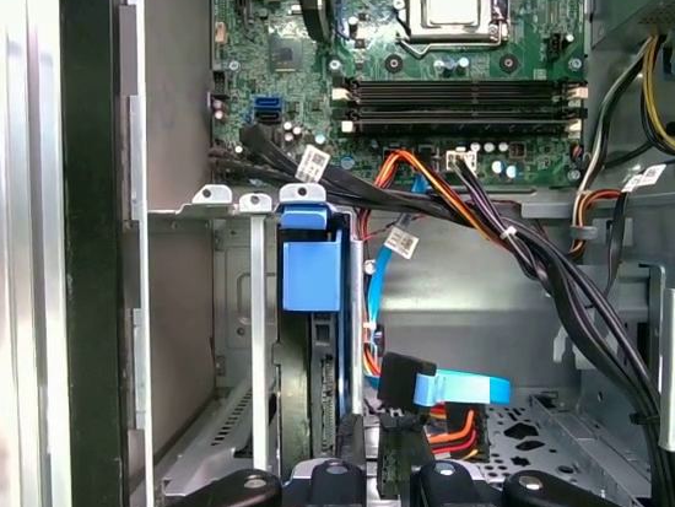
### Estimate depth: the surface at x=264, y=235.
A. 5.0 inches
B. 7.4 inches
B. 7.4 inches

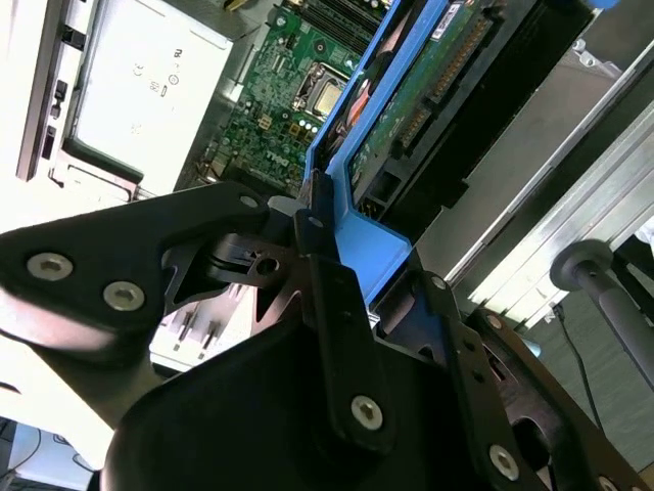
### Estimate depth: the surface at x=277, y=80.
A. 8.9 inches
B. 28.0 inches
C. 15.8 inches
C. 15.8 inches

